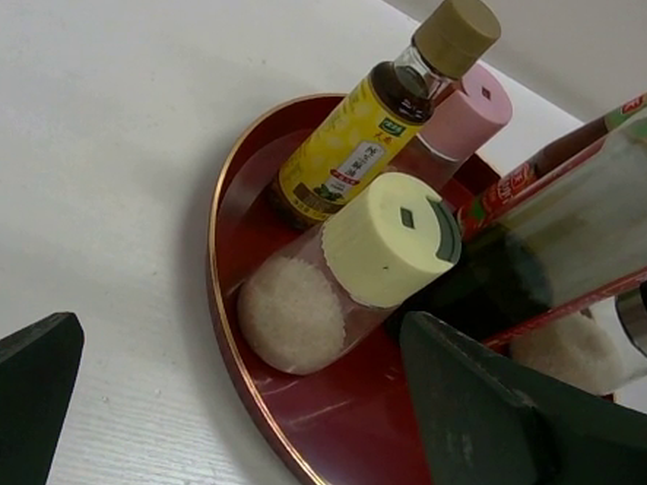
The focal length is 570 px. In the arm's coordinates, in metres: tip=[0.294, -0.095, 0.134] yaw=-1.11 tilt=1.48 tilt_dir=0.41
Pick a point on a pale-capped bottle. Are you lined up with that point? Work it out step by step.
Pale-capped bottle: at (384, 238)
Going straight down, the gripper lands at: (107, 442)
Offset right in the picture ≈ 0.066 m
Offset up in the picture ≈ 0.056 m
Picture right, in the arm's axes = (cos(yaw), sin(yaw)) = (cos(-1.11), sin(-1.11)) = (0.445, -0.896)
Picture up, in the arm's axes = (-sin(yaw), cos(yaw)) = (0.896, 0.445)
Move = offset right × picture right + offset up × picture up = 0.066 × (0.445, -0.896) + 0.056 × (0.896, 0.445) = (0.080, -0.034) m
New position = tip + move = (0.294, -0.095) + (0.080, -0.034) = (0.374, -0.129) m
Length of the move = √(0.080² + (-0.034)²) = 0.087 m
Lined up (within 0.02 m)? 0.087 ≥ 0.02, so no
